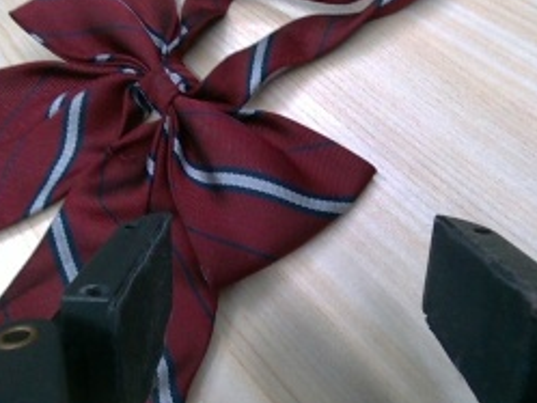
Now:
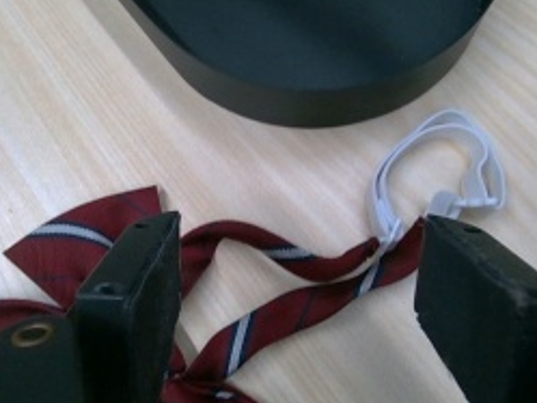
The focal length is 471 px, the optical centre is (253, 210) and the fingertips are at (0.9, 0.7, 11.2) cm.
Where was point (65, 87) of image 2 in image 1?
out of view
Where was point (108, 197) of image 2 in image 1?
out of view
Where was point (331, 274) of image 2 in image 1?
out of view
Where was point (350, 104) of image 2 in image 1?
out of view
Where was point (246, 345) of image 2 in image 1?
[265, 68]
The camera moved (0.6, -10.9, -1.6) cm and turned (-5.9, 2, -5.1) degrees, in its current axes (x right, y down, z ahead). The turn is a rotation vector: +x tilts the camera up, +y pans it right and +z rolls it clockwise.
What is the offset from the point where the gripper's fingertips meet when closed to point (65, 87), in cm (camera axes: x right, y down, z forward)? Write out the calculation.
Same point in image 1: out of view, so can't triangulate
Estimated depth ~ 20.8 cm
Right of the camera = (x - centre x) * depth / focal length = (65 - 253) * 20.8 / 471 = -8.3 cm
Down from the camera = (y - centre y) * depth / focal length = (87 - 210) * 20.8 / 471 = -5.4 cm
From the fingertips = (right, down, depth) - fingertips = (-8.3, -5.4, 20.8) - (0.9, 0.7, 11.2) = (-9.2, -6.1, 9.6) cm
Between the fingers? no
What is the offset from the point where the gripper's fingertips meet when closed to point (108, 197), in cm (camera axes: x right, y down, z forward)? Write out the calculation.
Same point in image 1: out of view, so can't triangulate
Estimated depth ~ 18.2 cm
Right of the camera = (x - centre x) * depth / focal length = (108 - 253) * 18.2 / 471 = -5.6 cm
Down from the camera = (y - centre y) * depth / focal length = (197 - 210) * 18.2 / 471 = -0.5 cm
From the fingertips = (right, down, depth) - fingertips = (-5.6, -0.5, 18.2) - (0.9, 0.7, 11.2) = (-6.5, -1.2, 7.0) cm
Between the fingers? no
